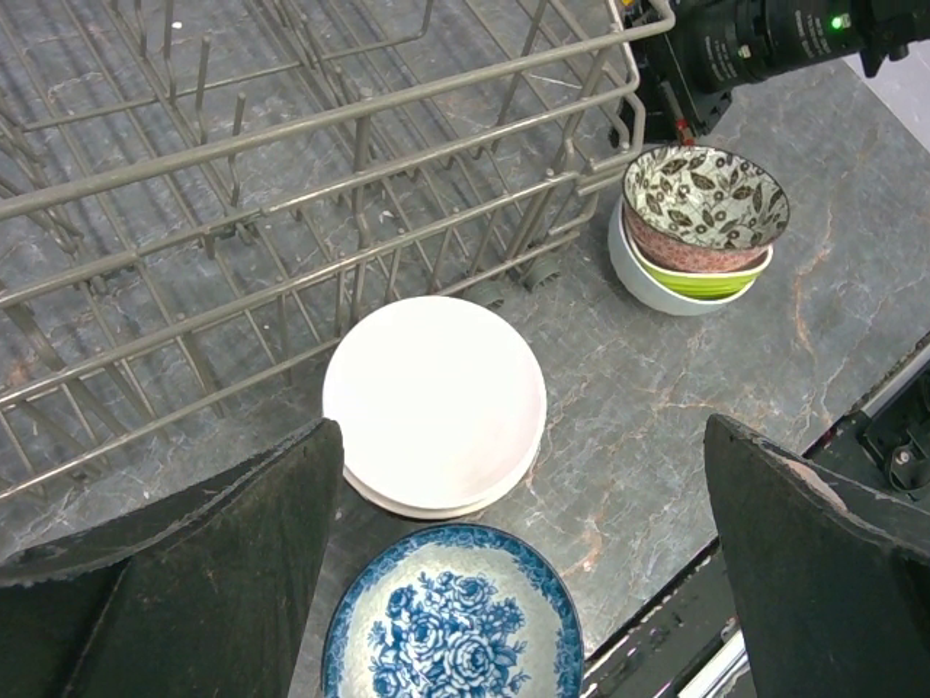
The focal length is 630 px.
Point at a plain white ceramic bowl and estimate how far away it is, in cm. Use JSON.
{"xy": [435, 399], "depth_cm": 31.5}
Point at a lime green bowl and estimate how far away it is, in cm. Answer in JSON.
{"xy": [705, 287], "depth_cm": 43.4}
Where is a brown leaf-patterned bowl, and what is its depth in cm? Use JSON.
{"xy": [709, 210], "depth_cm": 46.8}
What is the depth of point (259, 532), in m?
0.102
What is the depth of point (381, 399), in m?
0.308
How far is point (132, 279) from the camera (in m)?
0.398
